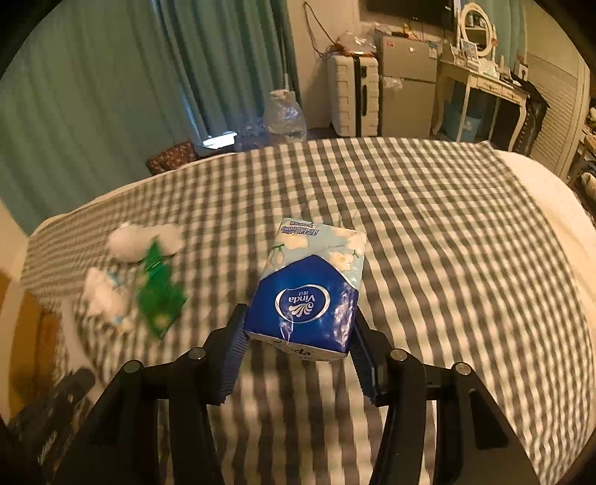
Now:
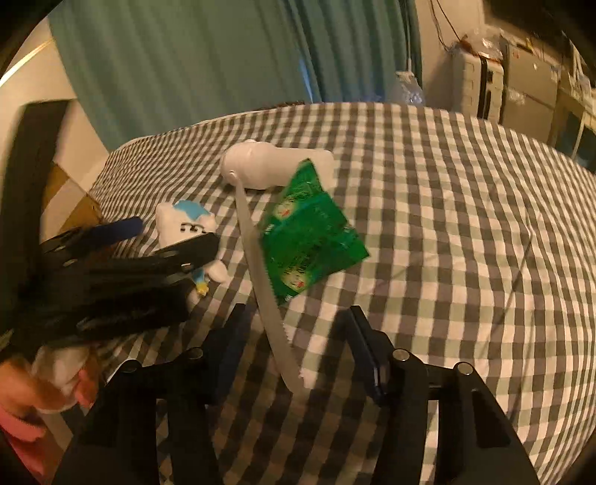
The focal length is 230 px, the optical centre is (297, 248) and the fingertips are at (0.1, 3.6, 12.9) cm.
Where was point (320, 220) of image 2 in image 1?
[160, 285]
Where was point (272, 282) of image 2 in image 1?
[151, 327]
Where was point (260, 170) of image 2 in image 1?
[132, 248]
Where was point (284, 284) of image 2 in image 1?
[155, 326]
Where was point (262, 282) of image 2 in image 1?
[147, 327]
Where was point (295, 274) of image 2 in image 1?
[160, 321]
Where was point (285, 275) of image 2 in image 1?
[155, 320]
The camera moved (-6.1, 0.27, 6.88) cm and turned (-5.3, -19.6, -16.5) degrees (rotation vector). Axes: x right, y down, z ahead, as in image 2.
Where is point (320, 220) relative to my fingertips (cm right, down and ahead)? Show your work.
Match in image 1: (160, 285)
Lens distortion: too large to triangulate
Depth: about 11.5 cm
Right of the camera = (x - centre x) * depth / focal length = (320 - 297) * 11.5 / 230 = 1.1 cm
Down from the camera = (y - centre y) * depth / focal length = (220 - 248) * 11.5 / 230 = -1.4 cm
From the fingertips = (right, down, depth) - fingertips = (1.1, -1.4, 11.5) - (0.1, 3.6, 12.9) = (1.0, -5.0, -1.4) cm
Between the fingers? no
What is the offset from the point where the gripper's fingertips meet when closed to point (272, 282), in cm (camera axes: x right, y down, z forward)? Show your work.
Match in image 1: (151, 327)
Lens distortion: too large to triangulate
Depth: about 13.0 cm
Right of the camera = (x - centre x) * depth / focal length = (272 - 297) * 13.0 / 230 = -1.4 cm
Down from the camera = (y - centre y) * depth / focal length = (282 - 248) * 13.0 / 230 = 1.9 cm
From the fingertips = (right, down, depth) - fingertips = (-1.4, 1.9, 13.0) - (0.1, 3.6, 12.9) = (-1.5, -1.7, 0.1) cm
Between the fingers? maybe
